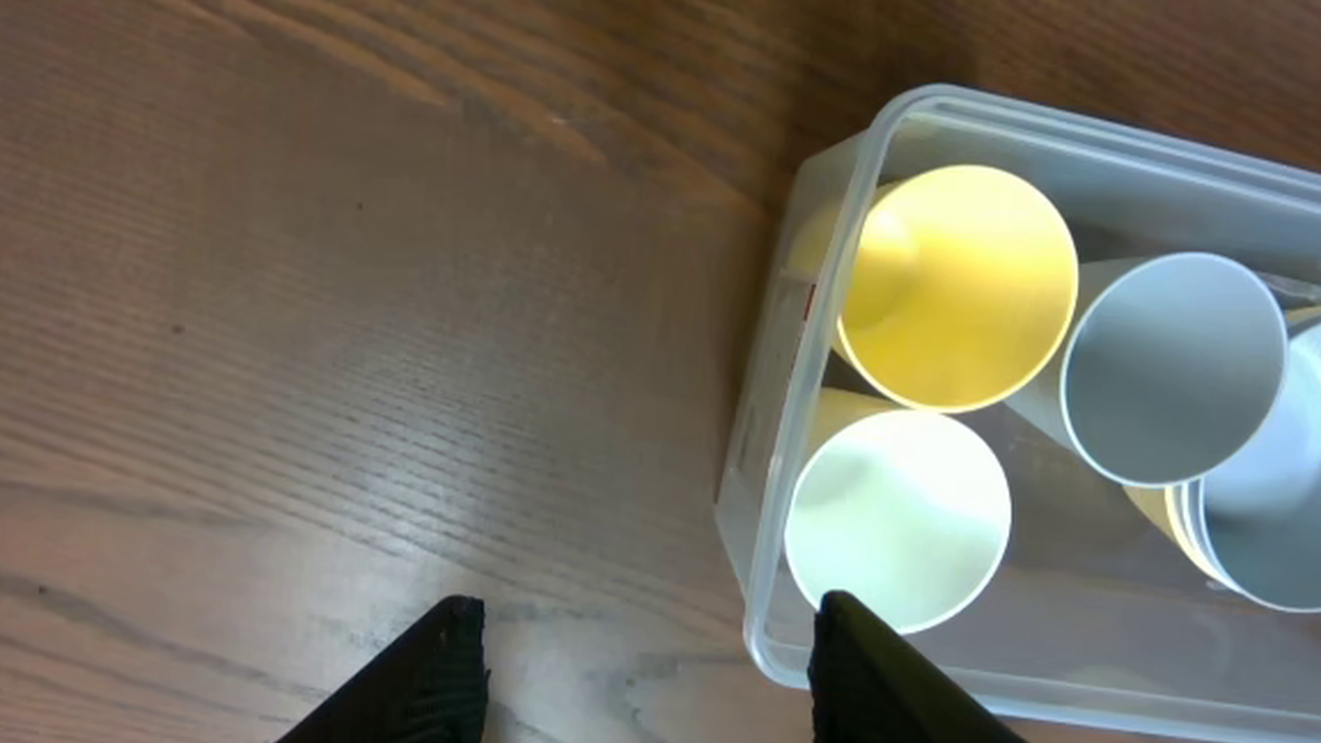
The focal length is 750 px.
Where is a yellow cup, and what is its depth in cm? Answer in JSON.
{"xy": [964, 283], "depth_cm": 27.3}
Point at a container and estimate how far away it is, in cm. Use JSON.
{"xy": [1101, 640], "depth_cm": 36.1}
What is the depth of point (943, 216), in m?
0.27
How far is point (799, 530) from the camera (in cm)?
24.0
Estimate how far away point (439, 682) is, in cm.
7.5
